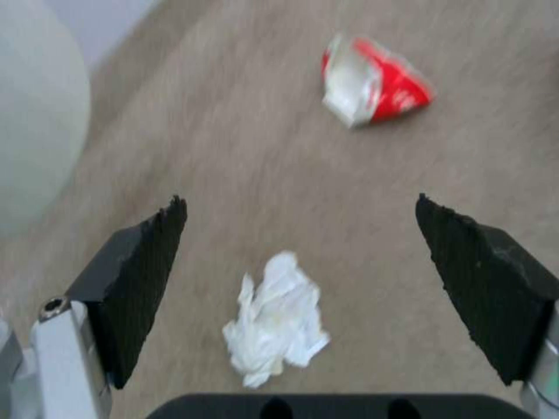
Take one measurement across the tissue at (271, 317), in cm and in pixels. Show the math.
True size ≈ 11.4 cm
Edges: (224, 339), (319, 297)
Size in pixels = sqrt((319 - 224)^2 + (339 - 297)^2) = 104 px
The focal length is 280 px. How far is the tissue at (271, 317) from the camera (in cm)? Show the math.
Depth = focal length * true size / size in pixels = 280 * 11.4 / 104 = 30.7 cm
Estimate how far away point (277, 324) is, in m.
0.304
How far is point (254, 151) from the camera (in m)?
0.439
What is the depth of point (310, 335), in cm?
29.9
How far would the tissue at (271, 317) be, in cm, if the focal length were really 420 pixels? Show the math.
Depth = focal length * true size / size in pixels = 420 * 11.4 / 104 = 46.0 cm
